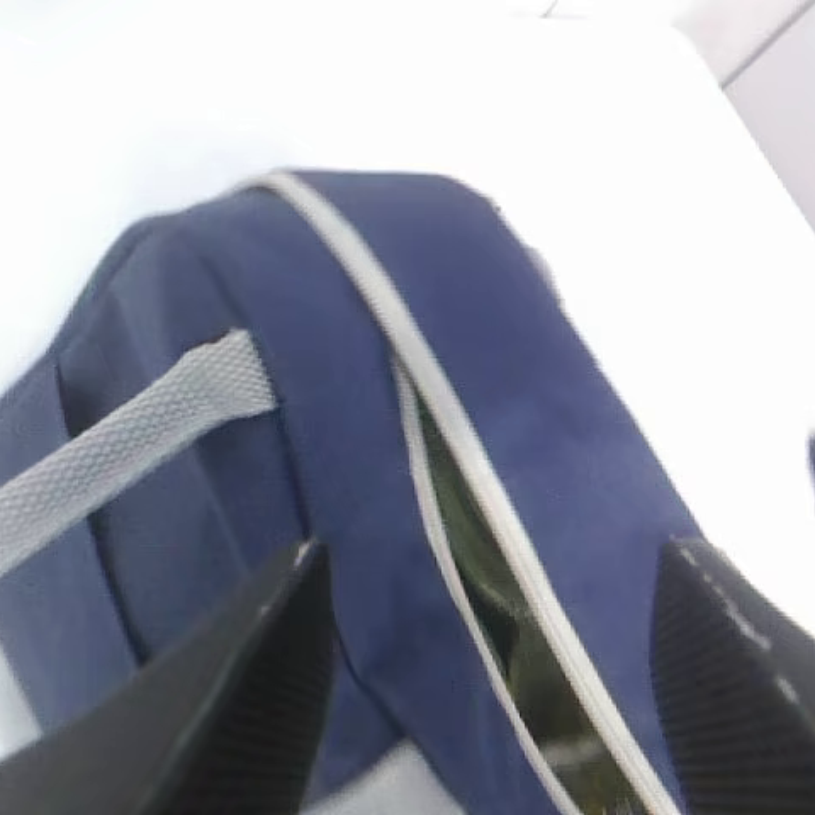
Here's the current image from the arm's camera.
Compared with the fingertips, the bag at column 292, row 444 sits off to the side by 4.3 centimeters to the left.
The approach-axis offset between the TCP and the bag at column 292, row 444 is 6.2 centimeters.
